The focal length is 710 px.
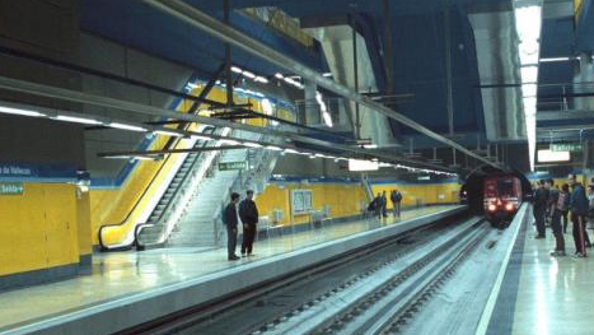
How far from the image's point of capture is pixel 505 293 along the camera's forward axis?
30.7ft

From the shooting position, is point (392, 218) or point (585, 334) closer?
point (585, 334)

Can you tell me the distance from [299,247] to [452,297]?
20.0ft

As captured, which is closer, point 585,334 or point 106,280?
point 585,334

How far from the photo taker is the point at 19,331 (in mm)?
7645

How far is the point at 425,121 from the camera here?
1141 inches

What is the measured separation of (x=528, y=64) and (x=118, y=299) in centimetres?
1360

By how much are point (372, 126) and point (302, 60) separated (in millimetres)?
3767

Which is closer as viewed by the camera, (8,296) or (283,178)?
(8,296)

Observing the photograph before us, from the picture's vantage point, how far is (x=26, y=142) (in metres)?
13.1

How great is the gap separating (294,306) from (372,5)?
8.14 metres

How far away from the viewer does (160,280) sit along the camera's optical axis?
11.9 meters

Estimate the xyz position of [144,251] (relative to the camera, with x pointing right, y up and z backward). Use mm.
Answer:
(-4091, -2278, -19377)

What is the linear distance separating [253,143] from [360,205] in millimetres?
27644

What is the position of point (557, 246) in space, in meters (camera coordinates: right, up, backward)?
(5.20, -1.57, -13.80)

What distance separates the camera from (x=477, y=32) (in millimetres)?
17310

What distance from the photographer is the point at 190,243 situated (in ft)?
68.1

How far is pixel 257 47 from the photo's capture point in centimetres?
553

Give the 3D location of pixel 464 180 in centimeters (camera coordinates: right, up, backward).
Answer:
(1311, -99, -5468)

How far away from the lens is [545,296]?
8.99 m

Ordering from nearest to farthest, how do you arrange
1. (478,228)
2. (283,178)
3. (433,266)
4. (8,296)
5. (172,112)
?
(172,112) < (8,296) < (433,266) < (283,178) < (478,228)

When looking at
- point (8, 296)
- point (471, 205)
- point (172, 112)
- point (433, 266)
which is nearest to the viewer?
point (172, 112)

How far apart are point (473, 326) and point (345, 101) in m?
17.1
